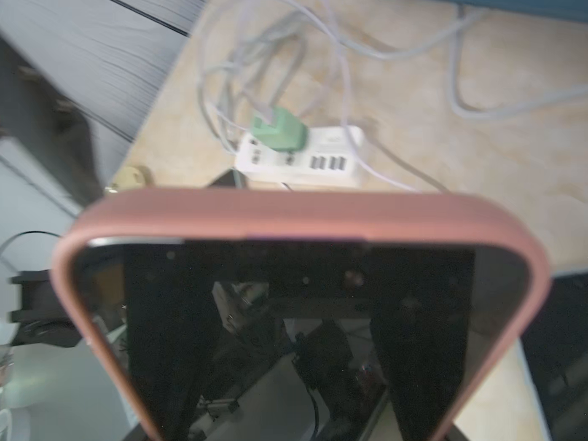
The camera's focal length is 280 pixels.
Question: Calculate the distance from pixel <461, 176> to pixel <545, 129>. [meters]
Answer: about 0.064 meters

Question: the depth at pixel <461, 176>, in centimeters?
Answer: about 24.7 centimeters

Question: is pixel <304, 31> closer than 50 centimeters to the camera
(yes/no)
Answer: yes

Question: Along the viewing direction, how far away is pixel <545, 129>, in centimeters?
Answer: about 22.2 centimeters

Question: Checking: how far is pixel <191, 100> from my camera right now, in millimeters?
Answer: about 506 millimeters

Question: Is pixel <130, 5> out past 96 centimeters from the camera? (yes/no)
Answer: no

